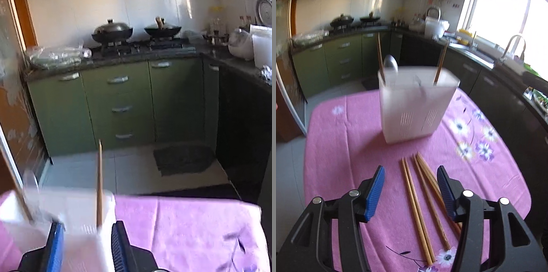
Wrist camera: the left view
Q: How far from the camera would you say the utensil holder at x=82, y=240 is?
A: Looks like 23.8 centimetres.
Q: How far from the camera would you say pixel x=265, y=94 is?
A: Looks like 96.8 centimetres.
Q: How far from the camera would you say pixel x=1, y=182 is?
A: Looks like 130.4 centimetres.
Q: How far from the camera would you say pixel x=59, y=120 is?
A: Looks like 179.1 centimetres.
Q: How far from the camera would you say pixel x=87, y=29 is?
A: Looks like 197.5 centimetres.
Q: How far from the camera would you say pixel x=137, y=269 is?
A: Looks like 8.2 centimetres.
